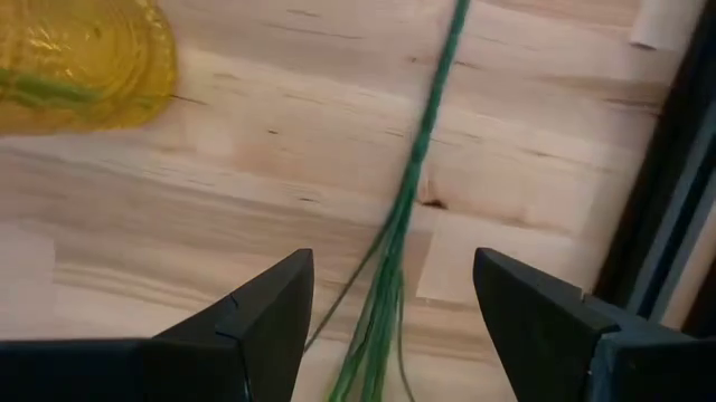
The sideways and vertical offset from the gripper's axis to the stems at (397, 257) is 0.5 cm to the right and 3.0 cm down.
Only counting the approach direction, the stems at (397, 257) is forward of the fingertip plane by 5.8 cm.
